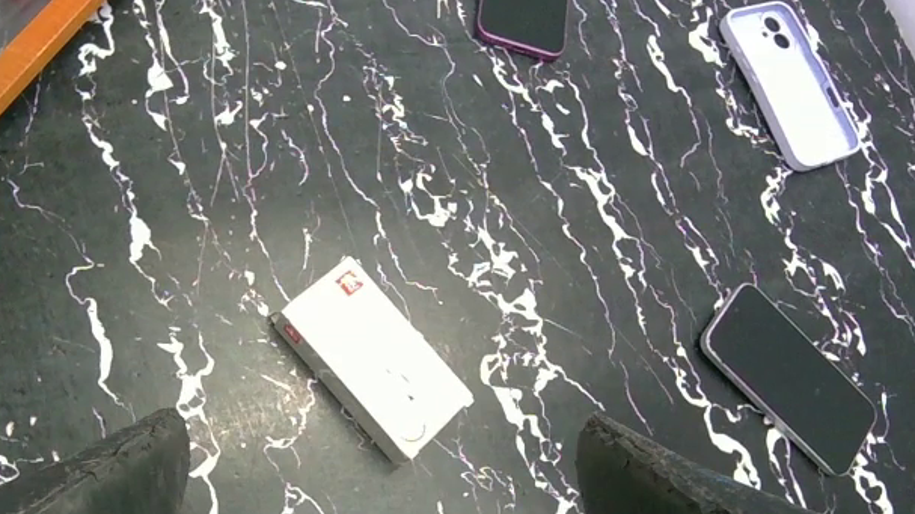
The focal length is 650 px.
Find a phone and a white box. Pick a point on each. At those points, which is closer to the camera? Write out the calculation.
Phone: pixel (817, 407), depth ~ 48.1 cm
White box: pixel (342, 324), depth ~ 36.9 cm
Compare the depths: 36.9 < 48.1
Closer: white box
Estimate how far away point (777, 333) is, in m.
0.485
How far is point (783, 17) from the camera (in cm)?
57.5
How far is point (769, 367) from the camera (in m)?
0.477
